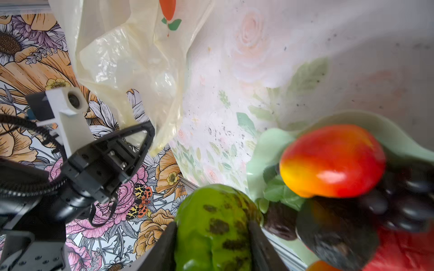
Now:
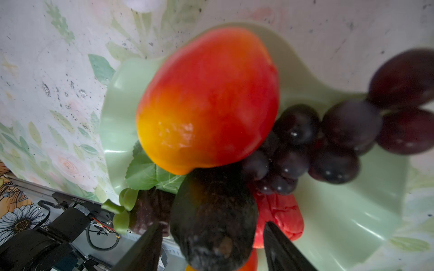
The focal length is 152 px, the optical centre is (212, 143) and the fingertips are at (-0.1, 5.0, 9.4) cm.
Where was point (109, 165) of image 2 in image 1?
[248, 181]
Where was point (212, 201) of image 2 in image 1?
[330, 217]
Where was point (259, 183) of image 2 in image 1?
[383, 219]
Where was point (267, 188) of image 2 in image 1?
[391, 224]
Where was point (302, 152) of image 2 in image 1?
[423, 199]
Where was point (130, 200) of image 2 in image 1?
[264, 206]
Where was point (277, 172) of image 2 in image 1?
[397, 211]
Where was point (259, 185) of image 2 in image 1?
[383, 220]
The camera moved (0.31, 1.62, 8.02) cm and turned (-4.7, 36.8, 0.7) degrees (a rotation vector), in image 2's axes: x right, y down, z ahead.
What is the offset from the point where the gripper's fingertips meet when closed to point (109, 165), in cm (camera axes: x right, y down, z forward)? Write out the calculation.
In image 1: (248, 181)
Lens distortion: small
Corrected for the turn = (248, 181) rotated by (4.7, -36.8, -0.7) degrees = (147, 170)
Parallax in x = 147 - 109 = 38 px
Pixels from centre = 147 - 212 = -65 px
Depth = (focal length × move right - pixels from centre × move ahead) / parallax = (152 × 0.31 - (-65) × 8.02) / 38 = (47.12 - (-521.3)) / 38 = 568.42 / 38 = 15.0 cm
Right of the camera ≈ -10.2 cm
Down from the camera ≈ 2.0 cm
From the fingertips = (right, down, depth) - fingertips = (-10.2, 2.0, 15.0) - (-0.1, 5.0, 9.4) = (-10.1, -3.0, 5.6) cm
If I closed now, would that point be between the fingertips? no
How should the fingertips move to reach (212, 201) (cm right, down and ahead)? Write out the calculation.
In image 1: (330, 217)
Lens distortion: small, but non-square pixels can throw off triangulation
Depth by eye ≈ 7.5 cm
Right of the camera ≈ 0.0 cm
Down from the camera ≈ 2.7 cm
From the fingertips = (right, down, depth) - fingertips = (0.0, 2.7, 7.5) - (-0.1, 5.0, 9.4) = (0.1, -2.3, -1.9) cm
If I closed now, would that point be between the fingertips? no
